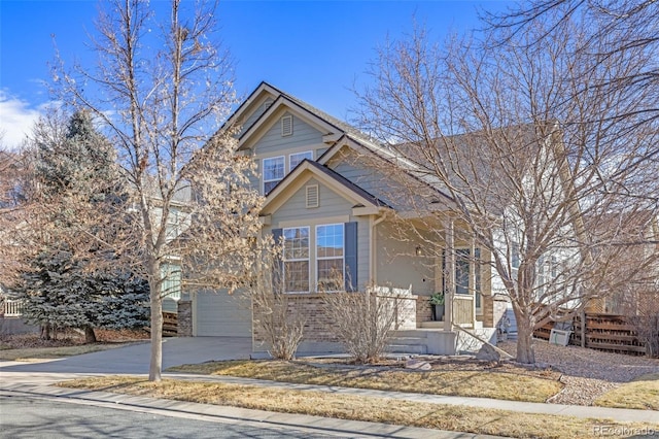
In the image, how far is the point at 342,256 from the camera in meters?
17.0

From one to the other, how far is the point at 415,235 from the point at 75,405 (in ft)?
37.4

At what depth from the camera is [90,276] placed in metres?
20.6

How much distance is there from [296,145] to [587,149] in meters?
12.6

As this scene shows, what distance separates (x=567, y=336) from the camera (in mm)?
18125

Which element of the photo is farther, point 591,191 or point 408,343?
point 408,343

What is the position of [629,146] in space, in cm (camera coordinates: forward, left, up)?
(1145, -571, 138)

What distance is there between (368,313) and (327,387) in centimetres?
241

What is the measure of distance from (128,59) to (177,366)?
719 centimetres

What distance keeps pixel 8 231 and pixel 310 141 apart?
383 inches

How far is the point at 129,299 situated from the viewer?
2139cm

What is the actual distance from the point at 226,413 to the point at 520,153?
781 centimetres

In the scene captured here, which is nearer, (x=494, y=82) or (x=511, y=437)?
(x=511, y=437)

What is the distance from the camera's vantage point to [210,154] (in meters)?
11.8

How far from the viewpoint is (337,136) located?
772 inches

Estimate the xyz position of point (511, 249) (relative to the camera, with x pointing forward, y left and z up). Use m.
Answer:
(14.81, -4.48, -0.75)

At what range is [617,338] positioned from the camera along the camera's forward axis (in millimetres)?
17438

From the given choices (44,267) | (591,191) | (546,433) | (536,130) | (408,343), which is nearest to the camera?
(546,433)

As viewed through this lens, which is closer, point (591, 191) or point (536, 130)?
point (591, 191)

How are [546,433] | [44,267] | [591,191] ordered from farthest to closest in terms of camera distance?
[44,267]
[591,191]
[546,433]

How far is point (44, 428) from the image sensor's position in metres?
8.11

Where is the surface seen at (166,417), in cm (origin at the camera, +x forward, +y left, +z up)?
(900, 244, -297)

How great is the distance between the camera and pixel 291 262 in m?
17.7
